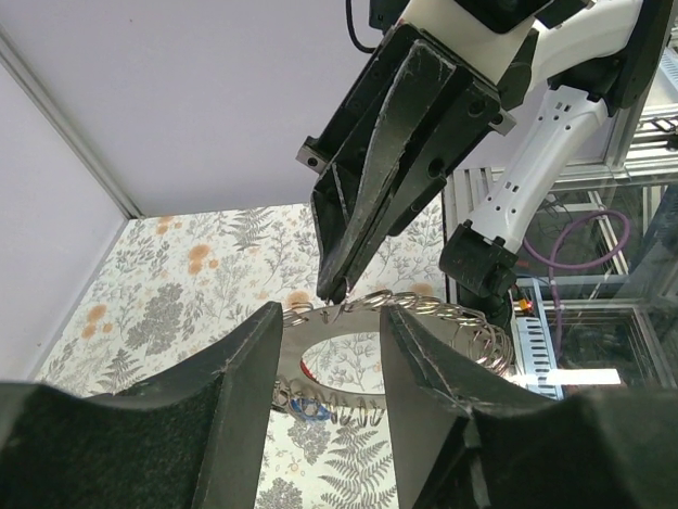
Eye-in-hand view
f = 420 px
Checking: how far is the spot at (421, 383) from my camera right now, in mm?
83 mm

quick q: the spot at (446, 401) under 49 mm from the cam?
no

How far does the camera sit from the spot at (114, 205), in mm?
979 mm

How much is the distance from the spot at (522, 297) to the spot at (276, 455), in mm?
413 mm

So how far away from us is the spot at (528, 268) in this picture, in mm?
646 mm

